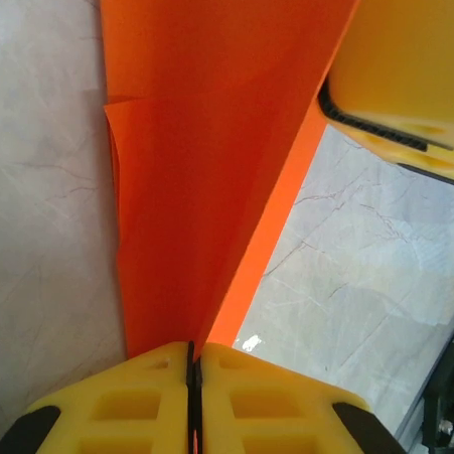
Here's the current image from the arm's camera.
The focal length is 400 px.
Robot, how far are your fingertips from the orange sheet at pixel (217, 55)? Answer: Approximately 68 mm.
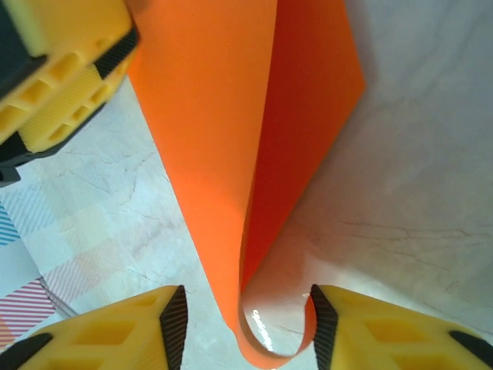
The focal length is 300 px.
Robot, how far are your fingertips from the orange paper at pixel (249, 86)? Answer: Approximately 66 mm.
